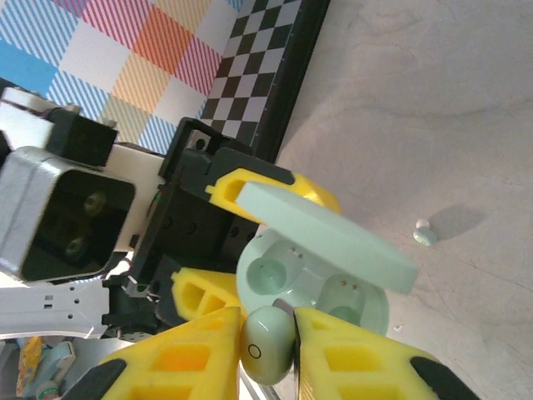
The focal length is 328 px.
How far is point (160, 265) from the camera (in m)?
0.152
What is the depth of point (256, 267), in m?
0.129
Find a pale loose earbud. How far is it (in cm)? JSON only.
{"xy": [425, 236], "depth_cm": 31.4}
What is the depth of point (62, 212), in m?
0.108
